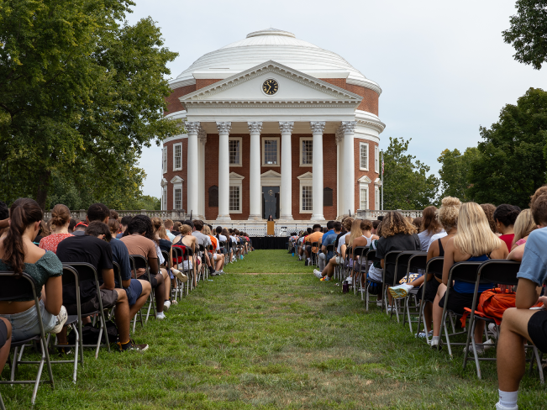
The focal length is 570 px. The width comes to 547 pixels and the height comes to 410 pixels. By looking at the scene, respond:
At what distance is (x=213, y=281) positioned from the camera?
1585 cm

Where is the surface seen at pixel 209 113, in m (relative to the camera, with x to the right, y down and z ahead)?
(-5.62, -8.09, 50.37)

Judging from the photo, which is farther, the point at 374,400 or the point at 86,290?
the point at 86,290

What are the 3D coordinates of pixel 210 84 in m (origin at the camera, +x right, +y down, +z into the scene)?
(-5.89, -11.26, 53.46)

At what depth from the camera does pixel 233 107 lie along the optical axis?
165 feet

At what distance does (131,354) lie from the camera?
6.70m

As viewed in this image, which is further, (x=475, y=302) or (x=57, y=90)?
(x=57, y=90)

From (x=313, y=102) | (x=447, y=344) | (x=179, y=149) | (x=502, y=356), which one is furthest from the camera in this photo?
(x=179, y=149)

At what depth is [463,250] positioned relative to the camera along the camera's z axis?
6374mm

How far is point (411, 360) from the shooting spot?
6440 millimetres

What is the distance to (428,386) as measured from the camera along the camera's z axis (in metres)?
5.40

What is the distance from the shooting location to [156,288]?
941 cm

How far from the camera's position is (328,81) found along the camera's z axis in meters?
55.8

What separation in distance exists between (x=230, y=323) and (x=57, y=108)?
20.6m

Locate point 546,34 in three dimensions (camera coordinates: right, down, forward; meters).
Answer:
(10.17, -6.34, 21.41)

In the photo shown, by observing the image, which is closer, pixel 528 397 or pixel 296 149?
pixel 528 397

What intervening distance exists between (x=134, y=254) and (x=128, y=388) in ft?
9.74

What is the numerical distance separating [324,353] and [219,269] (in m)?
11.6

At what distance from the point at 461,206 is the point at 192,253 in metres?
7.87

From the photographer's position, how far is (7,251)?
4712 millimetres

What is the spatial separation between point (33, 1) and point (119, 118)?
11.1 meters

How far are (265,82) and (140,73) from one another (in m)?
19.4

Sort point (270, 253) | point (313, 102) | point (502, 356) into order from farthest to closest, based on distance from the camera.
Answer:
1. point (313, 102)
2. point (270, 253)
3. point (502, 356)
